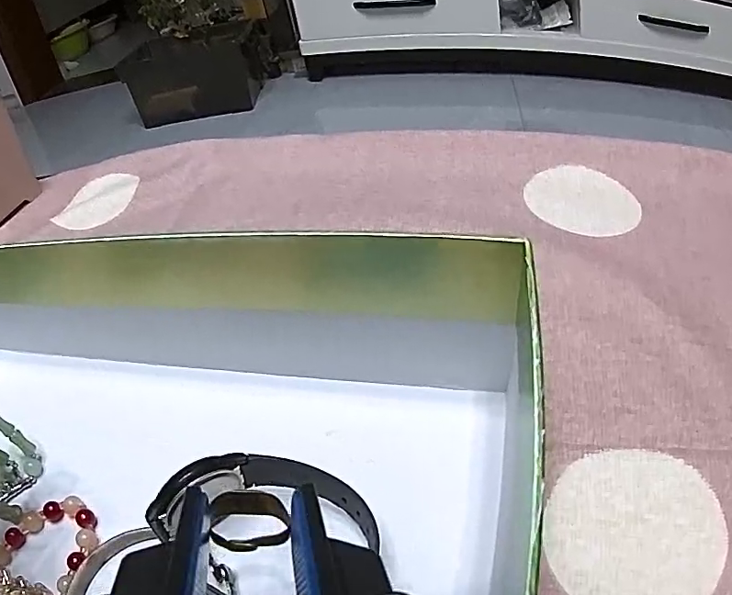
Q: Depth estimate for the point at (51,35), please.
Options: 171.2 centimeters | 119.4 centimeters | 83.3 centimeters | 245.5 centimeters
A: 245.5 centimeters
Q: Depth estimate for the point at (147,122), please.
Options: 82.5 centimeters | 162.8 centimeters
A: 162.8 centimeters
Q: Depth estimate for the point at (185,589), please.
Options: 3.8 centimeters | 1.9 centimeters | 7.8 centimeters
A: 7.8 centimeters
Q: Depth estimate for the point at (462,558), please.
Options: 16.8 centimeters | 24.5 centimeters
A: 16.8 centimeters
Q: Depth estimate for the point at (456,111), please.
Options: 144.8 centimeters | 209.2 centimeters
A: 144.8 centimeters
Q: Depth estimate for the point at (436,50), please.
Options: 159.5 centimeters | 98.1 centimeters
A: 159.5 centimeters
